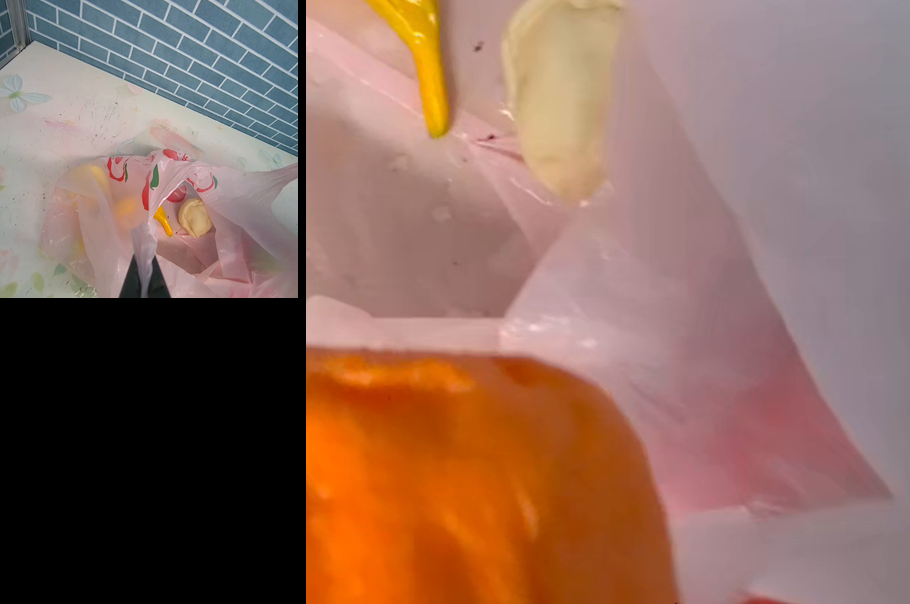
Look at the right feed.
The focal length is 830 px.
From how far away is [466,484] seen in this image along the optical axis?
65mm

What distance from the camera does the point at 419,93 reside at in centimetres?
29.8

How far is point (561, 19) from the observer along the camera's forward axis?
254 mm

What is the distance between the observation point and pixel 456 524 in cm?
6.3

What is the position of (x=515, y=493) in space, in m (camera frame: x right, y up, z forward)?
(-0.008, -0.013, 0.067)

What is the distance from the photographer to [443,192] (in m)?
0.30

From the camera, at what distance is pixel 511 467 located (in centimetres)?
6.8

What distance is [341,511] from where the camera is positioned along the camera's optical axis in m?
0.06

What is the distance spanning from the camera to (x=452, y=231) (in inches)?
11.79

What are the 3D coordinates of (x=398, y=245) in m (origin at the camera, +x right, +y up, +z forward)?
(-0.074, 0.017, 0.297)

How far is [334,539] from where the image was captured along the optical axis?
0.195ft
